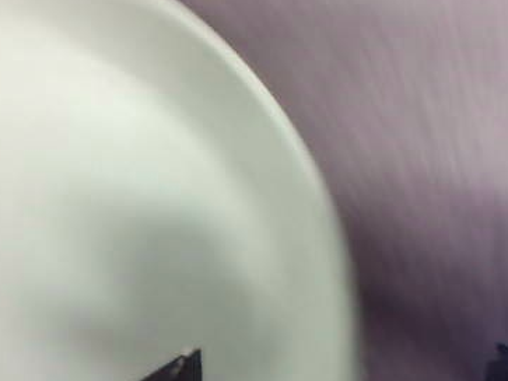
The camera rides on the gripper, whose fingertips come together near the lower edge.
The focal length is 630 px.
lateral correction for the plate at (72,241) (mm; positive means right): -84
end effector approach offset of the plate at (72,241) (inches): 2.6
